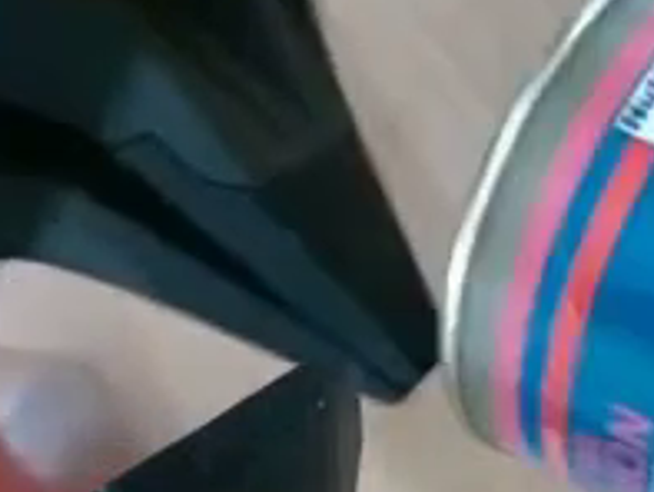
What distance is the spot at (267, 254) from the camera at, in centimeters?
14.9

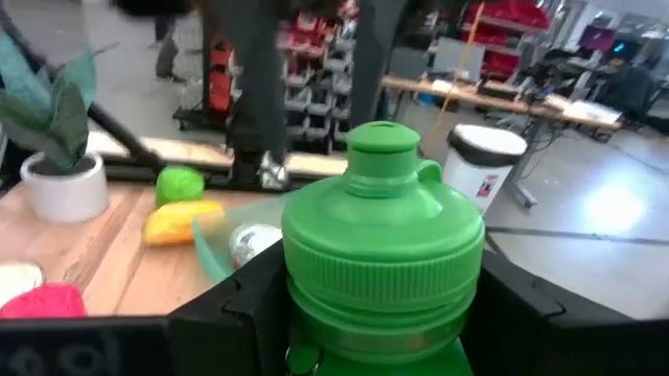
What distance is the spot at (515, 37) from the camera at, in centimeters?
427.4

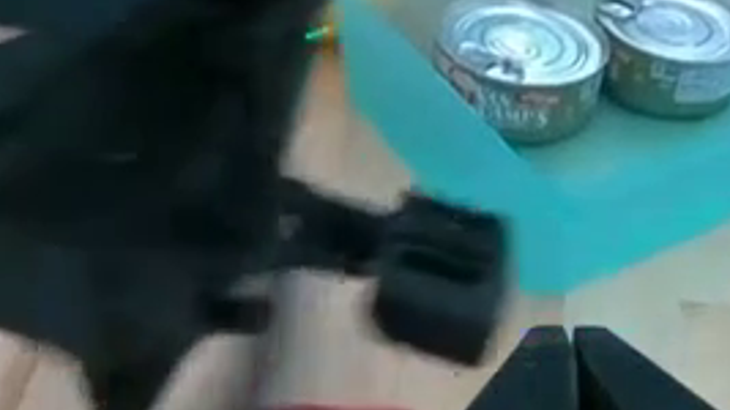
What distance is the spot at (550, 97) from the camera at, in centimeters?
39.7

